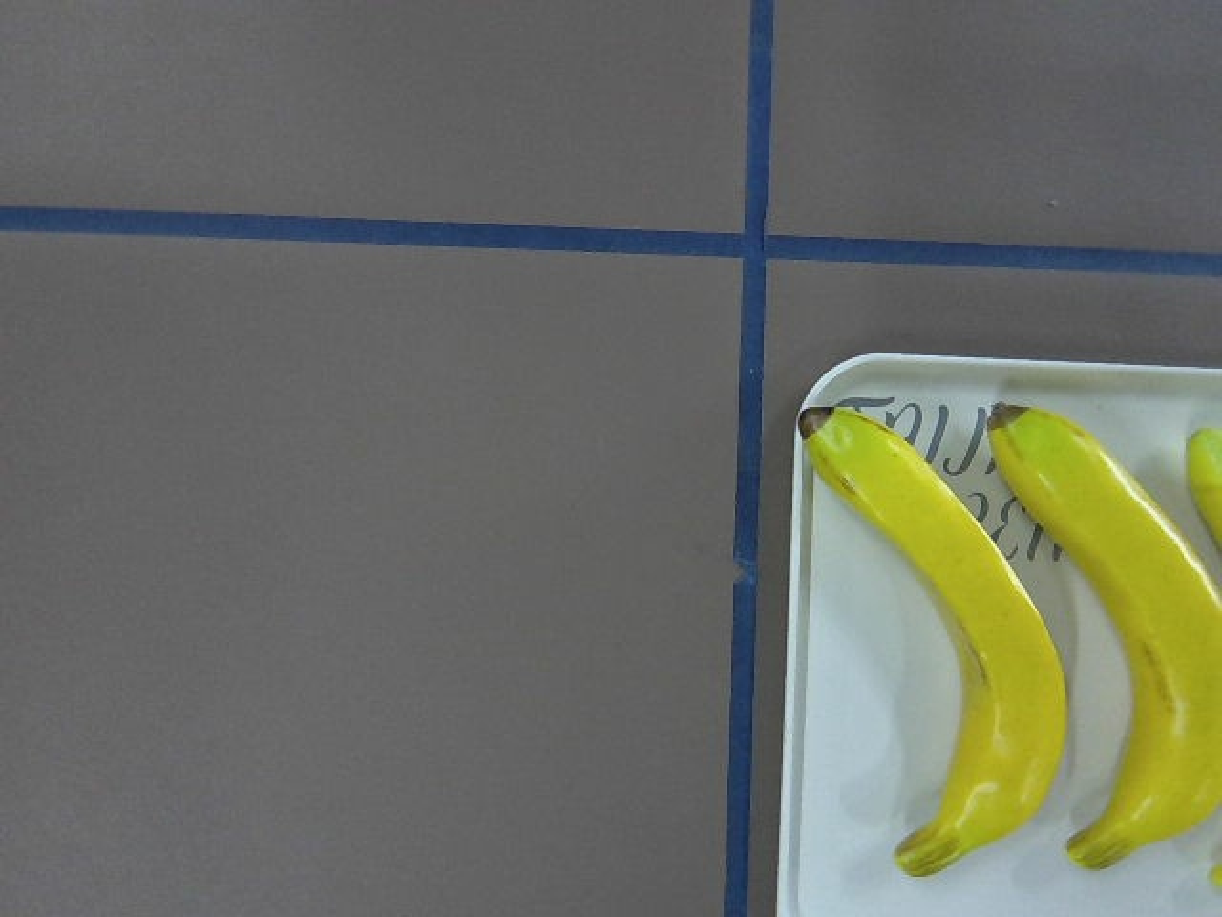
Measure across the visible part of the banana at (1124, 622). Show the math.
Real size ≈ 16.9 cm
Opposite edges: (1089, 433), (1165, 837)
Apparent size = √((1165 − 1089)² + (837 − 433)²) = 411 px
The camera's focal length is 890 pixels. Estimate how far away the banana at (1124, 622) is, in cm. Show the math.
Depth = focal length × real size ÷ apparent size = 890 × 16.9 ÷ 411 = 36.6 cm
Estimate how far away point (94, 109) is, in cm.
36.0
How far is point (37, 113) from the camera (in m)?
0.359
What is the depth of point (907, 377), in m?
0.375
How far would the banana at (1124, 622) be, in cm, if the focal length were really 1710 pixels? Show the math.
Depth = focal length × real size ÷ apparent size = 1710 × 16.9 ÷ 411 = 70.3 cm
